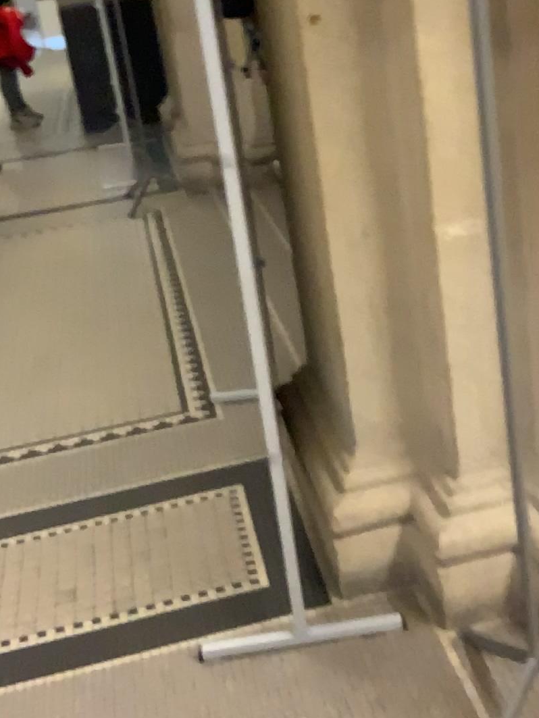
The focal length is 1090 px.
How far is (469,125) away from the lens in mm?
1950

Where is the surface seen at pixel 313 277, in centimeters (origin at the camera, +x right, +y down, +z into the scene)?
(10, -18, 238)

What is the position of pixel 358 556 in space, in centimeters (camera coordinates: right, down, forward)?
(20, 44, 247)

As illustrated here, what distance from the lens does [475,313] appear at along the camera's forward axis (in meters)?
2.11

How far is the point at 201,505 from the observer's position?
2912mm

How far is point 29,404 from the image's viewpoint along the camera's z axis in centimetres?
373

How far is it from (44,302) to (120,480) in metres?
1.77

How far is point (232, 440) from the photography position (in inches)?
129

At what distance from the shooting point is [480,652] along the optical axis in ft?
7.25

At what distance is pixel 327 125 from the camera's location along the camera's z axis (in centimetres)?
215

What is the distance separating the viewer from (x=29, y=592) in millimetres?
2673

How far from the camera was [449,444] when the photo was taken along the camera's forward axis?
2.31 m

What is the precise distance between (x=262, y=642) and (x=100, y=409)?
4.67 feet

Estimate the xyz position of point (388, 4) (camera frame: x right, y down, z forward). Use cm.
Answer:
(22, -67, 201)
